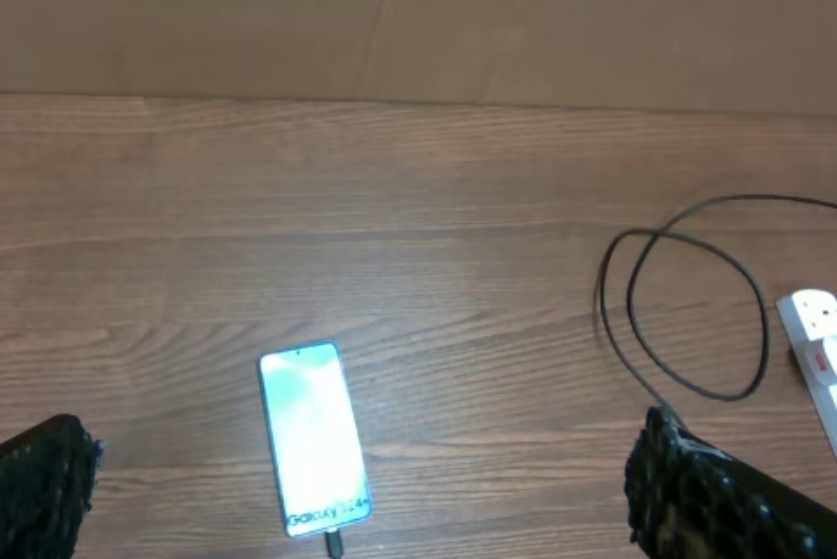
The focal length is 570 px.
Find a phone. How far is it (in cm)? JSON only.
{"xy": [310, 423], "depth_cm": 51.3}
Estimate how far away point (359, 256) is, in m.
0.591
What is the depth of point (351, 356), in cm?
55.0
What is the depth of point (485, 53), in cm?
61.1
